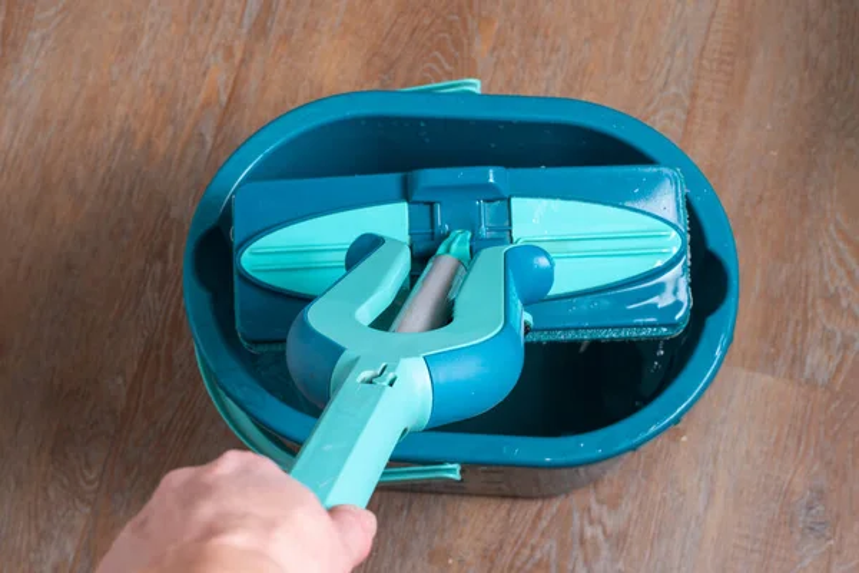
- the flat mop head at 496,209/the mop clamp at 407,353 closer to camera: The mop clamp
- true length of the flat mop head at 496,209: 31.8 centimetres
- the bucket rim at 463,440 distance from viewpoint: 83.6 centimetres
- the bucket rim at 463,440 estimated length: 38.6 centimetres
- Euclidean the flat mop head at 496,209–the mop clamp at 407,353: 23.0 centimetres
